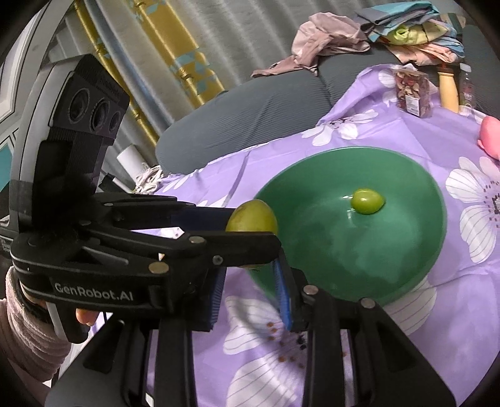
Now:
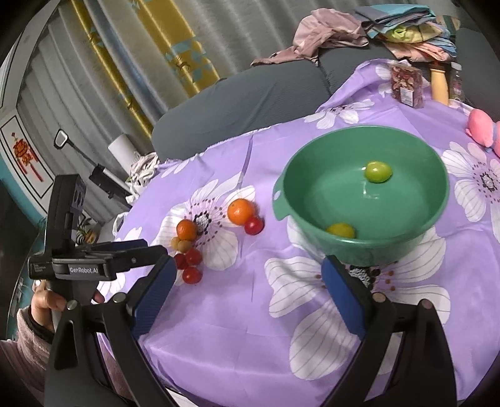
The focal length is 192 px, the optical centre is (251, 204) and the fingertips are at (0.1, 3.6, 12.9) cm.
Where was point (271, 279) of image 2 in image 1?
[229, 315]
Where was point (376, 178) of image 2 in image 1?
[365, 209]
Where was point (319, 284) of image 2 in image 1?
[267, 335]
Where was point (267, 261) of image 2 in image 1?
[227, 298]
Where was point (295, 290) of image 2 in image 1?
[245, 334]
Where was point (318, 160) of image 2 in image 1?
[301, 185]
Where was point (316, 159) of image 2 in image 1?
[299, 184]
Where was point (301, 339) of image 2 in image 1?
[240, 382]
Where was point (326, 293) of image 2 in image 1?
[269, 345]
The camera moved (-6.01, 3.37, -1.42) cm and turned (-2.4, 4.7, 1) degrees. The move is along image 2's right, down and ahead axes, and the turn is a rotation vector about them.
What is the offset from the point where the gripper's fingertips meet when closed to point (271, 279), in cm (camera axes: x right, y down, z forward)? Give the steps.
In image 1: (229, 315)
Lens distortion: large, but it has little effect on this depth
Without the rotation = (229, 315) rotated by (2.4, -4.7, -1) degrees = (215, 306)
Parallax in x = 215 − 271 = -56 px
Pixels from centre = 215 − 251 = -36 px
Depth = (focal length × move right − pixels from centre × move ahead) ÷ parallax = (192 × (-6.01) − (-36) × (-1.42)) ÷ (-56) = (-1153.92 − 51.12) ÷ (-56) = -1205.04 ÷ (-56) = 21.5 cm
Right of the camera ≈ 2.4 cm
Down from the camera ≈ 8.8 cm
Offset = (right, down, depth) − fingertips = (2.4, 8.8, 21.5) − (0.1, 3.6, 12.9) = (2.3, 5.2, 8.6) cm
Is that point where the fingertips would close? no
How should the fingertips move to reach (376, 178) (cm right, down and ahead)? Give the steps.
In image 1: (365, 209)
Lens distortion: too large to triangulate
Depth ≈ 24.3 cm
Right of the camera ≈ 18.8 cm
Down from the camera ≈ -3.9 cm
Offset = (right, down, depth) − fingertips = (18.8, -3.9, 24.3) − (0.1, 3.6, 12.9) = (18.7, -7.5, 11.4) cm
Is that point where the fingertips would close? no
